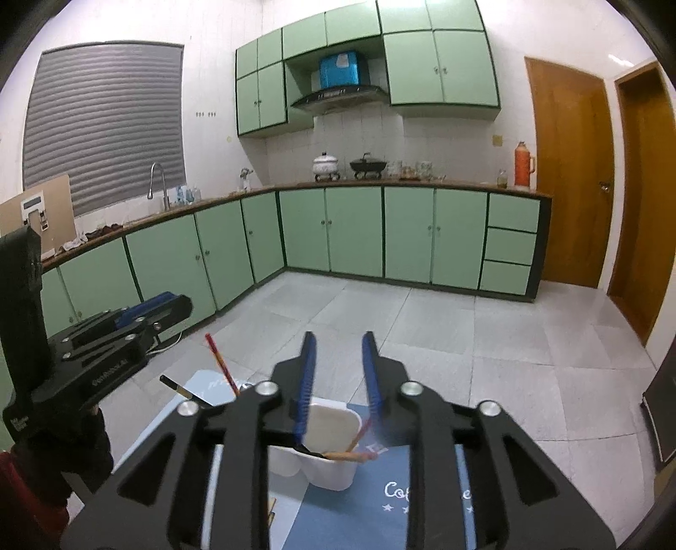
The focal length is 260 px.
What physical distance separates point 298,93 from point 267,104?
30.1 centimetres

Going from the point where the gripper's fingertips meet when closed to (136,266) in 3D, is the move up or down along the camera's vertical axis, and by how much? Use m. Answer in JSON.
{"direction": "up", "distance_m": 0.091}

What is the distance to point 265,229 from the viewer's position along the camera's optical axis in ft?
6.779

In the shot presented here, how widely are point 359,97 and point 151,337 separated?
2.188 metres

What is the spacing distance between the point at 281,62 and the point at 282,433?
8.457 ft

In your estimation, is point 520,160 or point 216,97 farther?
point 216,97

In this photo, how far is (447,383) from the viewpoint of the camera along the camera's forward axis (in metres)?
1.028

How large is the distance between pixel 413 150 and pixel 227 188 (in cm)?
175.0

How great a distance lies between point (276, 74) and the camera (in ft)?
5.726

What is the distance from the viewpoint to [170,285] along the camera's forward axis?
51.98 inches

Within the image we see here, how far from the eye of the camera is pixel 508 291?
1570mm

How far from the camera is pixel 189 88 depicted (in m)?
1.544

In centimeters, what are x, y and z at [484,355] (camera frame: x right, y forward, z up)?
(75.8, 115.1, -41.0)

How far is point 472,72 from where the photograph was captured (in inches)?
45.76

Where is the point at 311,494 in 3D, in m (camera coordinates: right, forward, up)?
(-0.037, 0.255, -0.292)

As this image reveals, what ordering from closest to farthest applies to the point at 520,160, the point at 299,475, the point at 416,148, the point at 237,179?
the point at 299,475
the point at 520,160
the point at 416,148
the point at 237,179

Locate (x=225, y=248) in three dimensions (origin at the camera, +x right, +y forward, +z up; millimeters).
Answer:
(-795, 1697, 194)

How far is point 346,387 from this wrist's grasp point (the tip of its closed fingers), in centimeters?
105.8

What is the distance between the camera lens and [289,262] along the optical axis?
2.373m

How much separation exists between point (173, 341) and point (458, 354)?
66.37 inches

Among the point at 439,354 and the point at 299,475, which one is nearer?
the point at 299,475

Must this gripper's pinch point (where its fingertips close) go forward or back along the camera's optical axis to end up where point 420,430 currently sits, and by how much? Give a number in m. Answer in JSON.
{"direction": "back", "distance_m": 0.065}

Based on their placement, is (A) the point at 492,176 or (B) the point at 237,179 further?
(B) the point at 237,179

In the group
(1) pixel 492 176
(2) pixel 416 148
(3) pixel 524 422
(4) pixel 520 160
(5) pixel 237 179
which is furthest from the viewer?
(5) pixel 237 179

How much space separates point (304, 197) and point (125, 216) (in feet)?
4.754

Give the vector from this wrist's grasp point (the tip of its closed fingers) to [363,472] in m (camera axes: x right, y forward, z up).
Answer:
(0.033, 0.156, -0.238)

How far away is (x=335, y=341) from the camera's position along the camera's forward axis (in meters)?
1.406
